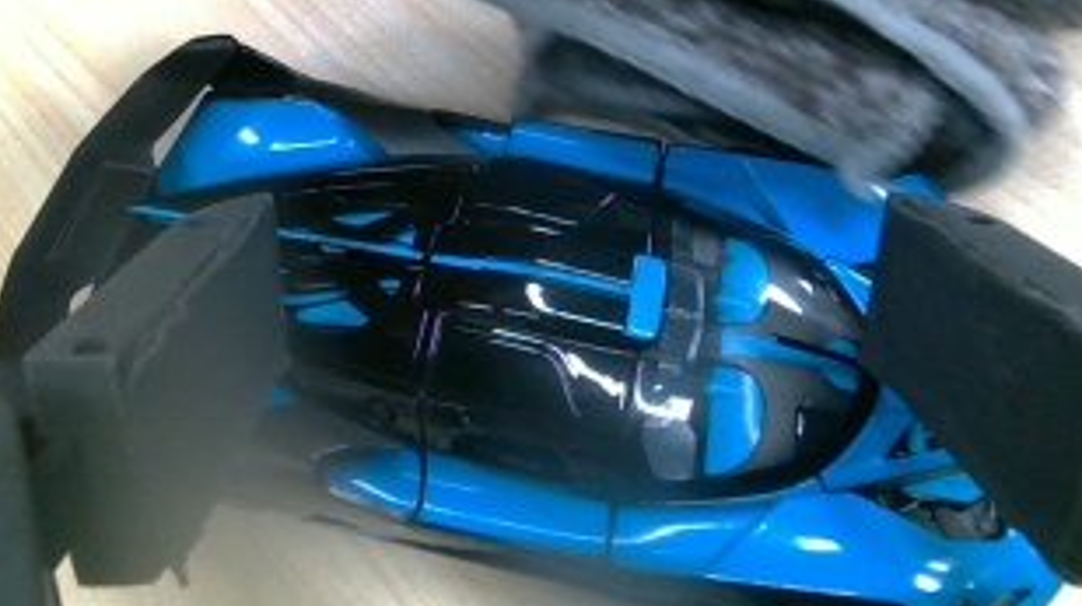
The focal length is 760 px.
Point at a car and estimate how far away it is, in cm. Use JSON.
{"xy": [576, 394], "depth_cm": 9.3}
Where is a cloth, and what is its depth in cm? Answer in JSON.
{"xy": [719, 40], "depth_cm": 10.8}
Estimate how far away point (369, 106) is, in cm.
12.3
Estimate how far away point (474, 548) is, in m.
0.10
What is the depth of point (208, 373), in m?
0.07
